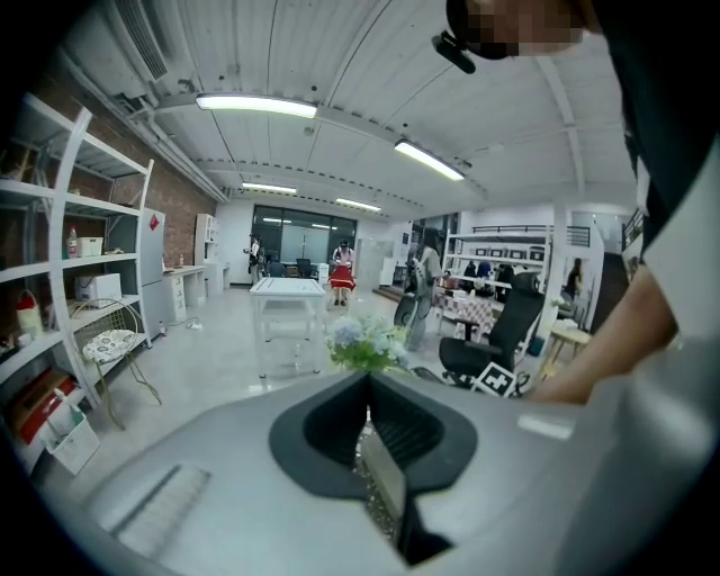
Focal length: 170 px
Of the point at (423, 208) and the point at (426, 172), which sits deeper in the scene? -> the point at (423, 208)
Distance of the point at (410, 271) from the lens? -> 6.5 feet
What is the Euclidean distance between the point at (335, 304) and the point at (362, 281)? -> 6.6 feet
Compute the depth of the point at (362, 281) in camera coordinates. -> 18.3 feet
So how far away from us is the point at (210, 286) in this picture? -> 10.2 feet
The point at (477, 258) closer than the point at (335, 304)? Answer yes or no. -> yes
